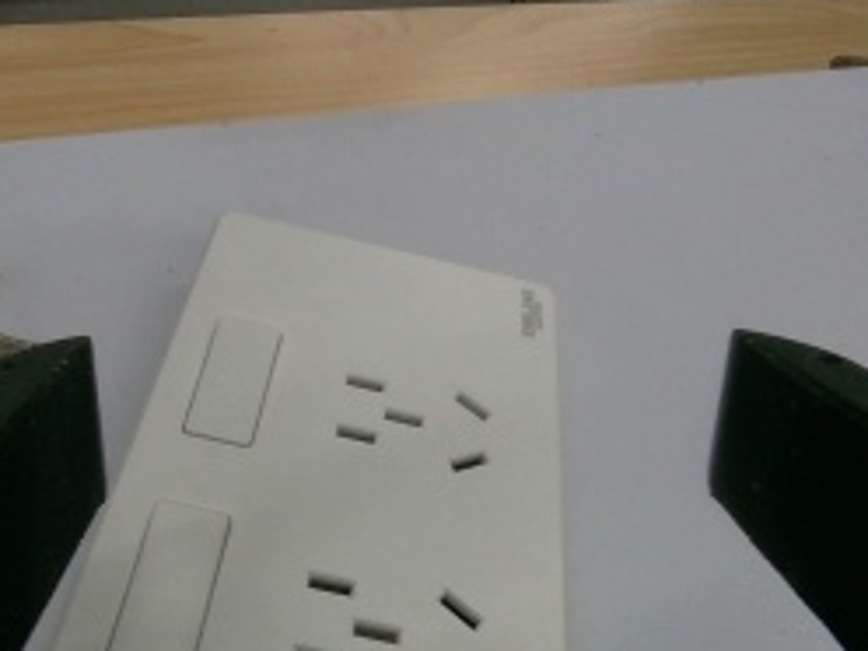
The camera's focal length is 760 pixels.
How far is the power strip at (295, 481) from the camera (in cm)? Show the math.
Physical size: about 8.5 cm
Edge pixels: (120, 481), (558, 481)
Apparent size = 558 - 120 = 438 px
Depth = focal length * physical size / apparent size = 760 * 8.5 / 438 = 14.7 cm
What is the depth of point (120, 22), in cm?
30.7
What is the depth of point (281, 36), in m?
0.32
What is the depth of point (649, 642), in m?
0.16
